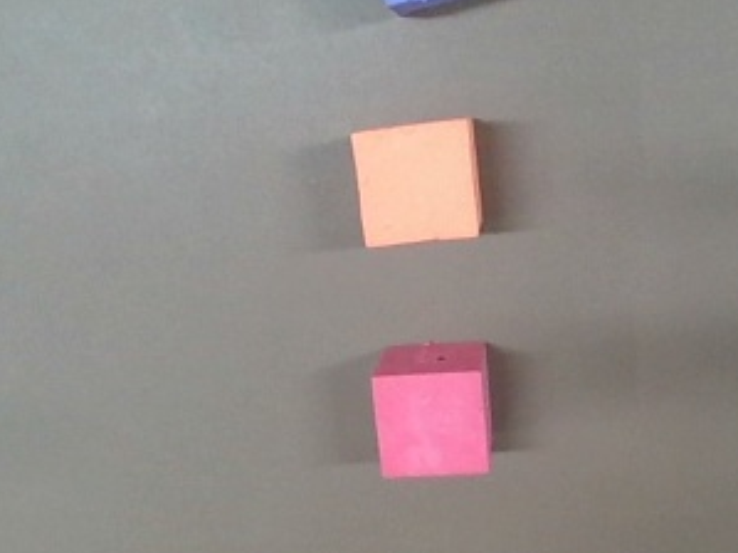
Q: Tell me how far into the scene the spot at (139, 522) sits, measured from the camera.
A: Approximately 61.9cm.
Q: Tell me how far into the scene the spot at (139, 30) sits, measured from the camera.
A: Approximately 56.0cm.
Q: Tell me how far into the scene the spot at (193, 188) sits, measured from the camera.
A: Approximately 57.3cm.
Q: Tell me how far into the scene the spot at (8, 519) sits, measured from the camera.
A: Approximately 63.2cm.
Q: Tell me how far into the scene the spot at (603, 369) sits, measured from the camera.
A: Approximately 55.6cm.
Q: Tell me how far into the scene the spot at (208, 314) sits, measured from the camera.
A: Approximately 58.6cm.
